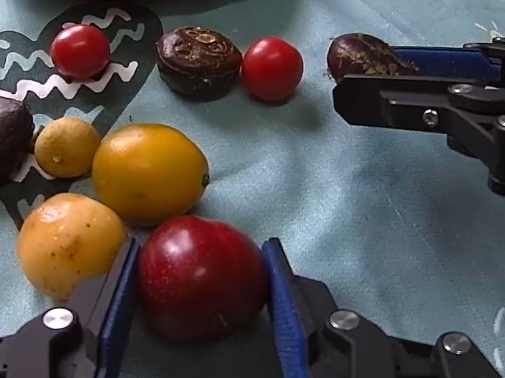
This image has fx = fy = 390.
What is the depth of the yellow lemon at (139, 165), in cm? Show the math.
Real size ≈ 4.0 cm
Edges: (105, 136), (191, 209)
Size in pixels = √((191 - 105)² + (209 - 136)²) = 113 px
Distance from the camera = focal length × real size / size in pixels = 390 × 4.0 / 113 = 13.8 cm
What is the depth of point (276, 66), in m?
0.18
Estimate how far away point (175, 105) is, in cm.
18.7
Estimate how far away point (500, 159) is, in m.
0.07
